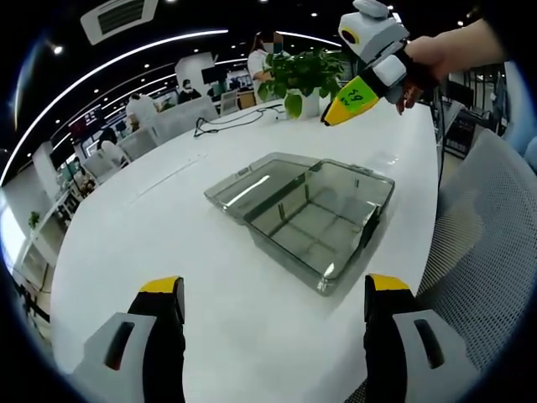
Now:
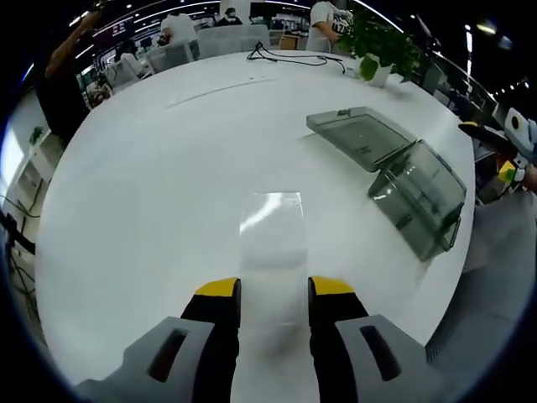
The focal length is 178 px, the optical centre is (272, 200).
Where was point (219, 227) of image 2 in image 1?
hidden
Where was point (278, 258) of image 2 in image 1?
hidden
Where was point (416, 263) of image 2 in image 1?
[320, 300]
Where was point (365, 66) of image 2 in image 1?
[290, 104]
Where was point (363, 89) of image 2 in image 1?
[295, 127]
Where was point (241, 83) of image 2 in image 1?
[181, 168]
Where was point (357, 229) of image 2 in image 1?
[241, 278]
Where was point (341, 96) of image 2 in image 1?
[264, 148]
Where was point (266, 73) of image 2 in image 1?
[204, 149]
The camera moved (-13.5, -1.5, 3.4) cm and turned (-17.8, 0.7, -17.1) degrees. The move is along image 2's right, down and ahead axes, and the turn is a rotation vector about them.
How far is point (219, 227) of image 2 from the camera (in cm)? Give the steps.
In image 1: hidden, so can't triangulate
Estimated depth ≈ 15.5 cm
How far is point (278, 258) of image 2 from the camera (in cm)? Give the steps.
In image 1: hidden, so can't triangulate
Estimated depth ≈ 13.2 cm
